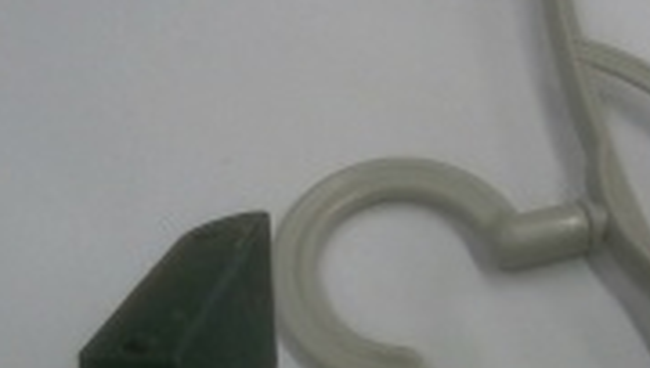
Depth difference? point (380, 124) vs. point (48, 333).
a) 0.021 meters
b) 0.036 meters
b)

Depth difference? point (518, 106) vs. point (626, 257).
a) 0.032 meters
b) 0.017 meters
a)

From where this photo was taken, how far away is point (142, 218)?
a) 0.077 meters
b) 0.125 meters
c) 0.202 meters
c)

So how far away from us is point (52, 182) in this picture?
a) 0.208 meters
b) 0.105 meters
a)

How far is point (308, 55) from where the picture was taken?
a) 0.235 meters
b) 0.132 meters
a)

